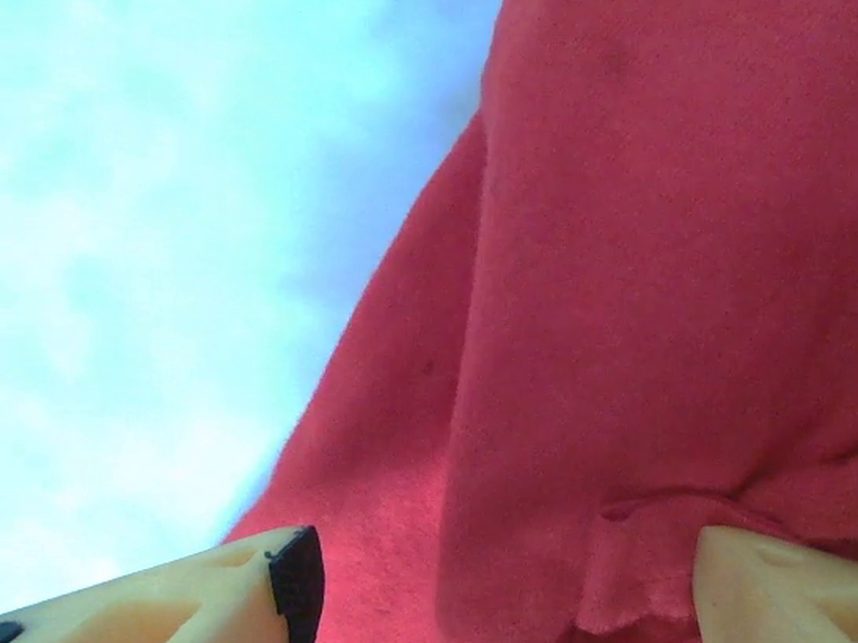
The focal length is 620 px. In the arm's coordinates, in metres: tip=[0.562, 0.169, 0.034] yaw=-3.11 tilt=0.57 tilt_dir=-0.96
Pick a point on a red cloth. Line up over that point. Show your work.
Red cloth: pixel (689, 293)
Going straight down, the gripper lands at: (517, 547)
Gap right in the picture ≈ 0.026 m
Gap up in the picture ≈ 0.040 m
Picture right, in the arm's axes = (cos(yaw), sin(yaw)) = (cos(-3.11), sin(-3.11)) = (-1.000, -0.032)
Picture up, in the arm's axes = (-sin(yaw), cos(yaw)) = (0.032, -1.000)
Move = gap right × picture right + gap up × picture up = 0.026 × (-1.000, -0.032) + 0.040 × (0.032, -1.000) = (-0.025, -0.041) m
Target = tip + move = (0.562, 0.169) + (-0.025, -0.041) = (0.537, 0.128) m
Length of the move = √((-0.025)² + (-0.041)²) = 0.048 m
Lined up before the move (within 0.02 m)? 0.048 ≥ 0.02, so no
